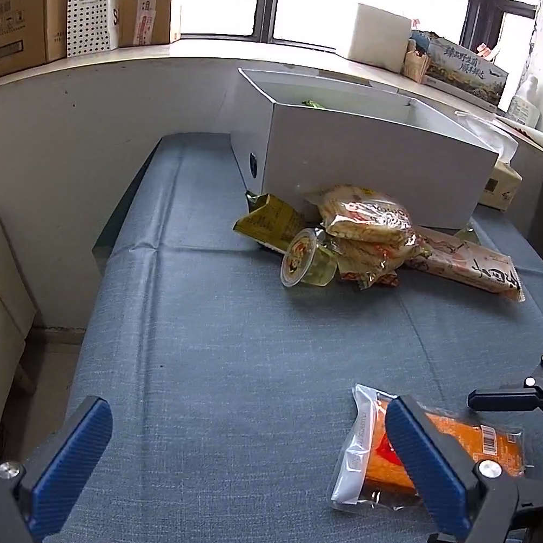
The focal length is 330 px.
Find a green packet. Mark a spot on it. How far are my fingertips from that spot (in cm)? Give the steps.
Where the fingertips would meet: at (251, 389), depth ≈ 13.1 cm
Green packet: at (273, 221), depth ≈ 27.5 cm
Ahead = object depth - fingertip depth = 27.5 - 13.1 = 14.4 cm
Right of the fingertips ≈ 1.9 cm
Down from the fingertips ≈ -10.3 cm
Total distance = √(ahead² + right² + down²) = √(14.4² + 1.9² + (-10.3)²) = 17.8 cm
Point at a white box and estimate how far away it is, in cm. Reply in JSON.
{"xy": [375, 39], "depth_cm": 61.8}
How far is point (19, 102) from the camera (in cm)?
38.3
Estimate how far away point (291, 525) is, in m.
0.146
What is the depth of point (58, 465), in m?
0.069
